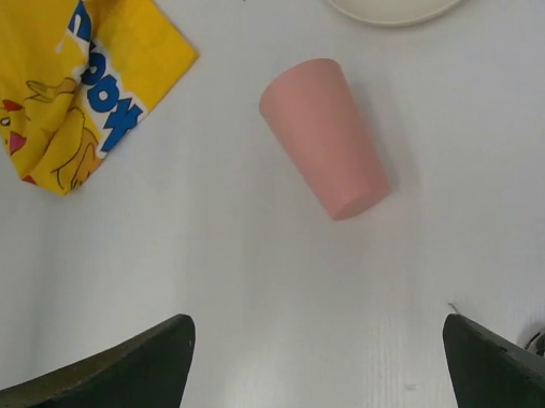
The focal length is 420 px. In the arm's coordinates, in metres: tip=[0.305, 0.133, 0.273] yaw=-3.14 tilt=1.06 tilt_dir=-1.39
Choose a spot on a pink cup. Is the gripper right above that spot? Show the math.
Pink cup: at (310, 107)
Spot straight below the gripper: (404, 326)
Error right in the picture ≈ -0.066 m
Error up in the picture ≈ 0.183 m
Picture right, in the arm's axes = (cos(yaw), sin(yaw)) = (cos(-3.14), sin(-3.14)) = (-1.000, -0.002)
Picture up, in the arm's axes = (-sin(yaw), cos(yaw)) = (0.002, -1.000)
Move = error right × picture right + error up × picture up = -0.066 × (-1.000, -0.002) + 0.183 × (0.002, -1.000) = (0.066, -0.183) m
Target = tip + move = (0.305, 0.133) + (0.066, -0.183) = (0.371, -0.050) m
Length of the move = √(0.066² + (-0.183)²) = 0.195 m
Lined up (within 0.02 m)? 0.195 ≥ 0.02, so no
